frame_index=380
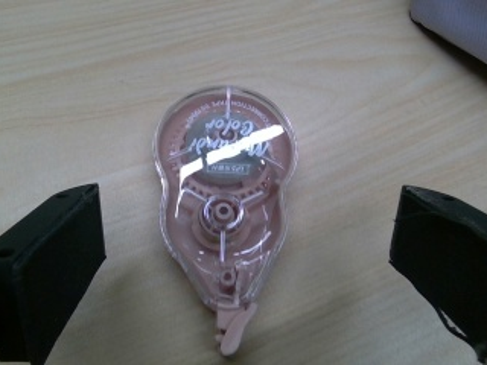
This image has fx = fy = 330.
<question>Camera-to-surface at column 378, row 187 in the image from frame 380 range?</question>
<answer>roughly 5.2 in</answer>
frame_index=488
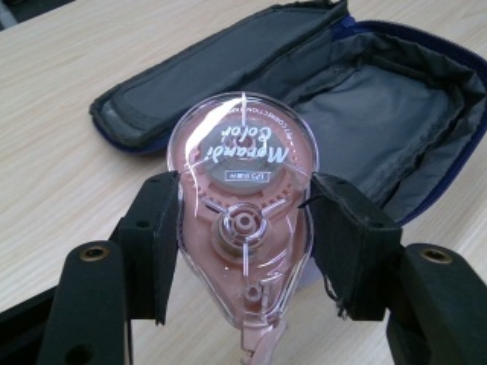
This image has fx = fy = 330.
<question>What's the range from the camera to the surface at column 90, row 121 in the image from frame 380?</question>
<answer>roughly 5.2 in</answer>
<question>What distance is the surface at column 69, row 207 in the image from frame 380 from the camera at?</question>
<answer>roughly 2.9 in</answer>
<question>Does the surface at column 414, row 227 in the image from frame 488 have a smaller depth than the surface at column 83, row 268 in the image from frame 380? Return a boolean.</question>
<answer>false</answer>
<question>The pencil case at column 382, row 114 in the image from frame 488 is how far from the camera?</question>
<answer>roughly 10.1 in</answer>
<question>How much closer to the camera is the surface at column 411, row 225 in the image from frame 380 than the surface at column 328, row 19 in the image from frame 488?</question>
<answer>7.1 in</answer>
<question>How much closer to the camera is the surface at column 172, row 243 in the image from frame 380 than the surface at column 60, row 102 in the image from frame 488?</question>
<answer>7.0 in</answer>
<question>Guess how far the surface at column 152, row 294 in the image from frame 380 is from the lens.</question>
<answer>roughly 4.1 in</answer>
